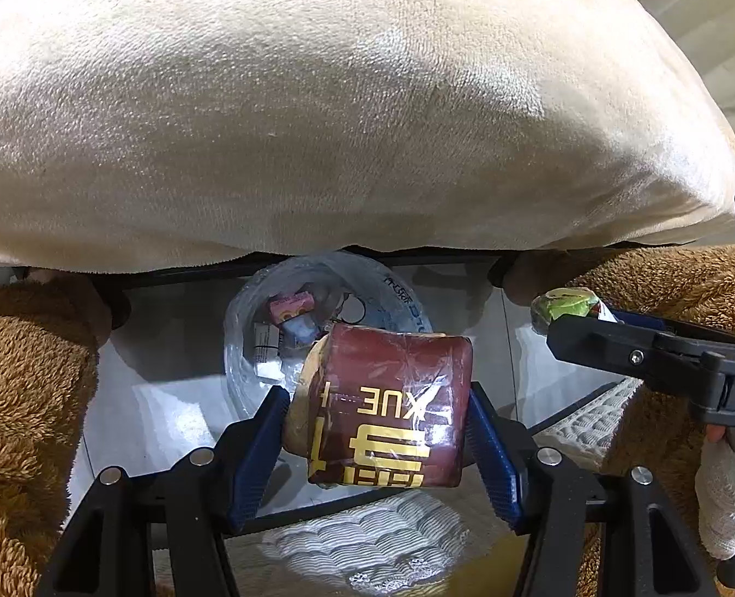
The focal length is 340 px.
How far back from the lens is the maroon snack packet seen at (390, 408)? No need to be exact. Write numbers in words. ten centimetres
the depth at the point at (333, 237)? No need to be exact. Write numbers in words. nineteen centimetres
Please identify which of the point at (426, 479) and the point at (643, 244) is nearest the camera. the point at (426, 479)
Not the pixel distance, the real one: how far is the point at (469, 77) from the maroon snack packet seen at (390, 408)? No need to be exact. Write numbers in words. eleven centimetres
